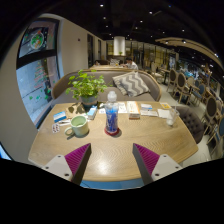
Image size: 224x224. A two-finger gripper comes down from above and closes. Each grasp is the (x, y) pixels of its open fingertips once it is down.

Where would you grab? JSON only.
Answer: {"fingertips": [[105, 99], [118, 98]]}

